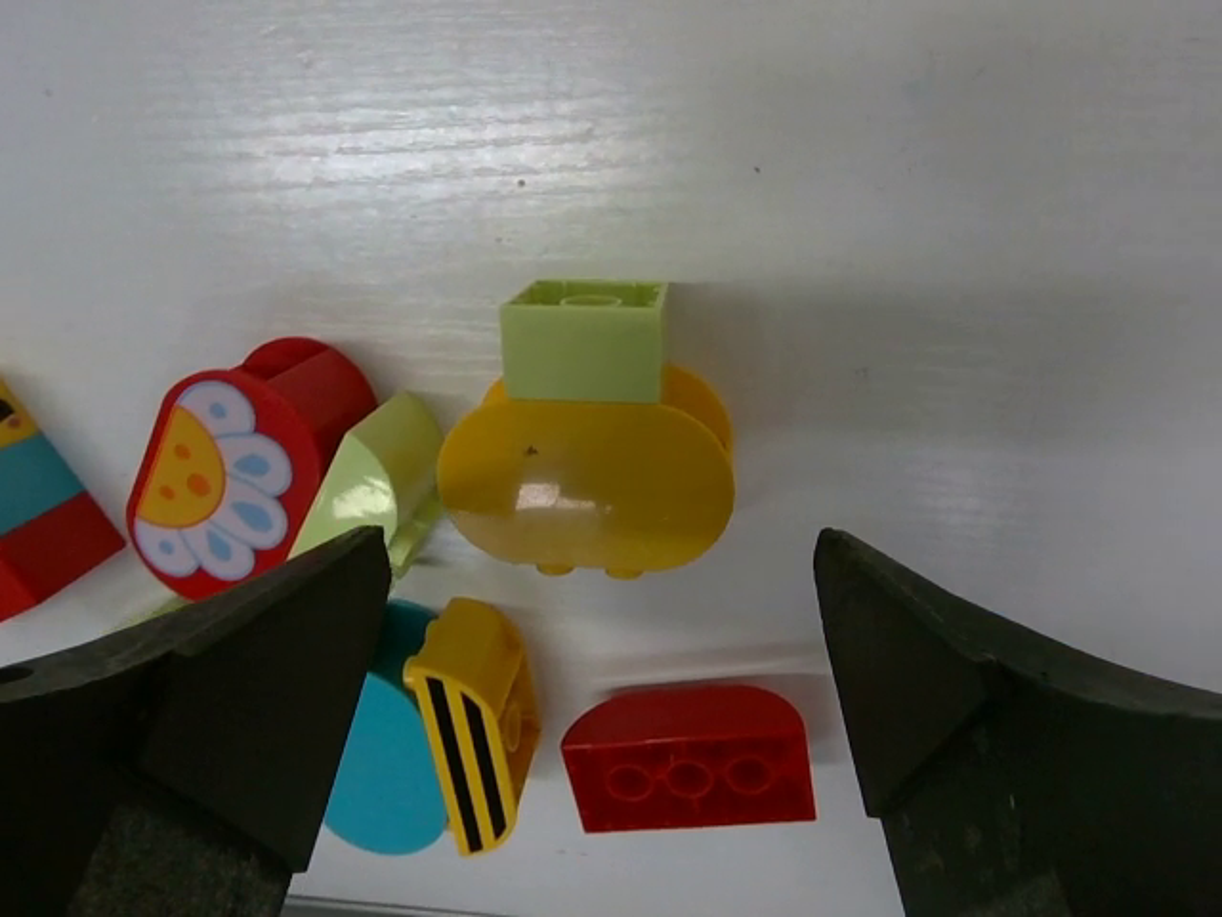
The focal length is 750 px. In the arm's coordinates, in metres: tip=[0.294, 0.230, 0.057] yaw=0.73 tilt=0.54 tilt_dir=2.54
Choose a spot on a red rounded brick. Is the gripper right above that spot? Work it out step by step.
Red rounded brick: at (688, 755)
Where the gripper would land: (607, 526)
Offset right in the image: about 0.018 m
Offset up in the image: about -0.070 m
Image right, in the arm's axes = (cos(yaw), sin(yaw)) = (cos(0.73), sin(0.73)) = (0.745, 0.667)
Image up, in the arm's axes = (-sin(yaw), cos(yaw)) = (-0.667, 0.745)
Move = offset right * image right + offset up * image up = 0.018 * (0.745, 0.667) + (-0.070) * (-0.667, 0.745) = (0.060, -0.040) m
Target = tip + move = (0.294, 0.230) + (0.060, -0.040) = (0.354, 0.190) m
Length of the move = sqrt(0.060^2 + (-0.040)^2) = 0.072 m
Lined up (within 0.02 m)? 0.072 >= 0.02, so no
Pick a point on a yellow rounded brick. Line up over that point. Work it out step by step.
Yellow rounded brick: at (583, 480)
Where the gripper would land: (607, 526)
Offset right in the image: about -0.006 m
Offset up in the image: about 0.010 m
Image right, in the arm's axes = (cos(yaw), sin(yaw)) = (cos(0.73), sin(0.73)) = (0.745, 0.667)
Image up, in the arm's axes = (-sin(yaw), cos(yaw)) = (-0.667, 0.745)
Move = offset right * image right + offset up * image up = -0.006 * (0.745, 0.667) + 0.010 * (-0.667, 0.745) = (-0.011, 0.003) m
Target = tip + move = (0.294, 0.230) + (-0.011, 0.003) = (0.283, 0.233) m
Length of the move = sqrt((-0.011)^2 + 0.003^2) = 0.011 m
Lined up to begin with (within 0.02 m)? 0.011 < 0.02, so yes
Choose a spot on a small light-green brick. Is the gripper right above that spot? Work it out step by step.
Small light-green brick: at (587, 339)
Where the gripper would land: (607, 526)
Offset right in the image: about -0.004 m
Offset up in the image: about 0.040 m
Image right, in the arm's axes = (cos(yaw), sin(yaw)) = (cos(0.73), sin(0.73)) = (0.745, 0.667)
Image up, in the arm's axes = (-sin(yaw), cos(yaw)) = (-0.667, 0.745)
Move = offset right * image right + offset up * image up = -0.004 * (0.745, 0.667) + 0.040 * (-0.667, 0.745) = (-0.030, 0.027) m
Target = tip + move = (0.294, 0.230) + (-0.030, 0.027) = (0.264, 0.257) m
Length of the move = sqrt((-0.030)^2 + 0.027^2) = 0.040 m
Lined up (within 0.02 m)? 0.040 >= 0.02, so no
